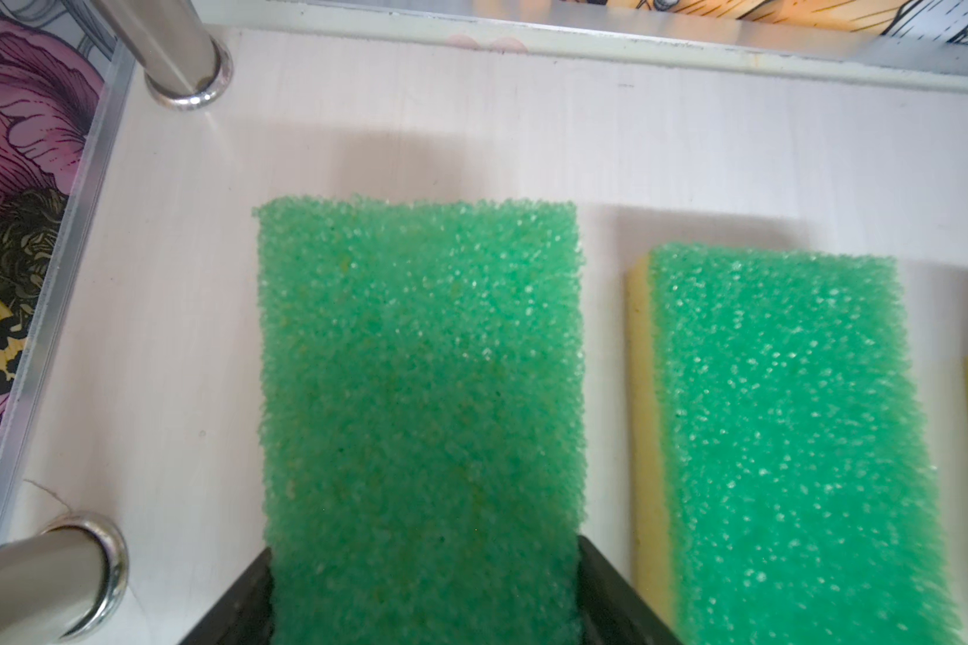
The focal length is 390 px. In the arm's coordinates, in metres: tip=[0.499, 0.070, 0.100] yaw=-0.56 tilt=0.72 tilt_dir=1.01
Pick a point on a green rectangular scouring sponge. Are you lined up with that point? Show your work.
Green rectangular scouring sponge: at (790, 541)
Spot straight below the gripper: (427, 544)
Error right in the picture: about 0.089 m
Error up in the picture: about 0.004 m
Picture right, in the arm's axes = (cos(yaw), sin(yaw)) = (cos(-0.56), sin(-0.56)) = (0.847, -0.531)
Picture up, in the arm's axes = (-sin(yaw), cos(yaw)) = (0.531, 0.847)
Move = error right * picture right + error up * picture up = 0.089 * (0.847, -0.531) + 0.004 * (0.531, 0.847) = (0.078, -0.044) m
Target = tip + move = (0.499, 0.070) + (0.078, -0.044) = (0.577, 0.026) m
Distance to move = sqrt(0.078^2 + (-0.044)^2) = 0.090 m
Lined up (within 0.02 m)? 0.090 >= 0.02, so no
